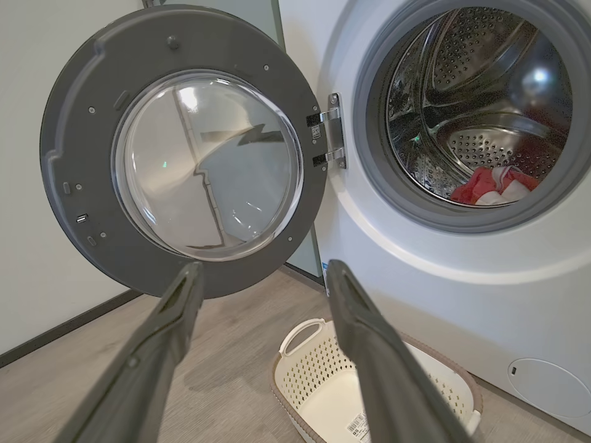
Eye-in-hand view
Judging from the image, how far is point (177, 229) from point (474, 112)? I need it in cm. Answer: about 70.9 cm
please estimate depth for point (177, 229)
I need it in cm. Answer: about 46.3 cm
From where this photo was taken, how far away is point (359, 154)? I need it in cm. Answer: about 57.8 cm
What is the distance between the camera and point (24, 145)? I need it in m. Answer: about 0.795 m
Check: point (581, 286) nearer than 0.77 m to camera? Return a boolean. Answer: true
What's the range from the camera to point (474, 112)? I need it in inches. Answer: about 28.8 in
